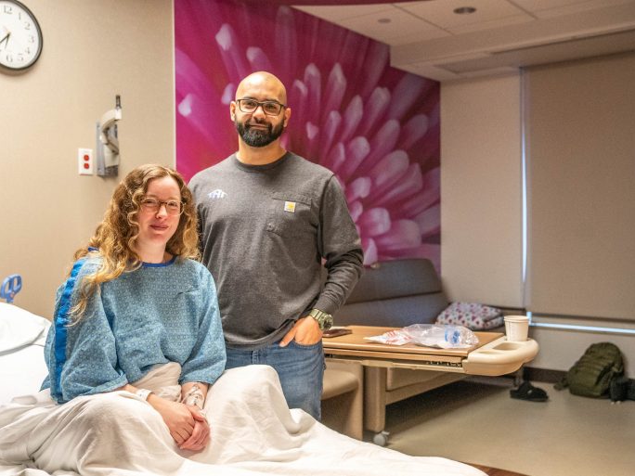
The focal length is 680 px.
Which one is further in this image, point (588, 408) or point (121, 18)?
point (588, 408)

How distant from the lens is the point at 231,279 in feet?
6.96

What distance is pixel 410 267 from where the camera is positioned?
529 centimetres

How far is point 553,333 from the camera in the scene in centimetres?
545

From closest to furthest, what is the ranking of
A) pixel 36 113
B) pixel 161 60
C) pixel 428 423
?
1. pixel 36 113
2. pixel 161 60
3. pixel 428 423

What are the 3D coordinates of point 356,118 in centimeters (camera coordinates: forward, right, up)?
(505, 29, 89)

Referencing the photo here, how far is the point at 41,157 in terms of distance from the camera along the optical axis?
3.03 meters

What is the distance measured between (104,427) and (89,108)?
2.09 m

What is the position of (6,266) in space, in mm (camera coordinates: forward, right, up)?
(2905, -1342, -124)

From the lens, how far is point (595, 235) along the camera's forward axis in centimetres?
528

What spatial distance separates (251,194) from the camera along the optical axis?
2178mm

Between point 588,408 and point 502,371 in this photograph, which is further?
point 588,408

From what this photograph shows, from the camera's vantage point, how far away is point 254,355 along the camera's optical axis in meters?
2.12

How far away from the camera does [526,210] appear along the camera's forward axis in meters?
5.60

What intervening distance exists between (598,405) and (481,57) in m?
2.64

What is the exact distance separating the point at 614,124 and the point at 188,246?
4247 mm

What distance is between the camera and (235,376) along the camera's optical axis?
6.23ft

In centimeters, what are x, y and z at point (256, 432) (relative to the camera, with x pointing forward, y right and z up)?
(176, -16, -51)

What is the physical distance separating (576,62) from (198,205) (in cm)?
414

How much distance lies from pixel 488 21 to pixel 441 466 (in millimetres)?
3699

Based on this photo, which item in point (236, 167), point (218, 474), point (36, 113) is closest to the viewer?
point (218, 474)

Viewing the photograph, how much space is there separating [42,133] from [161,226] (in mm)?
1467
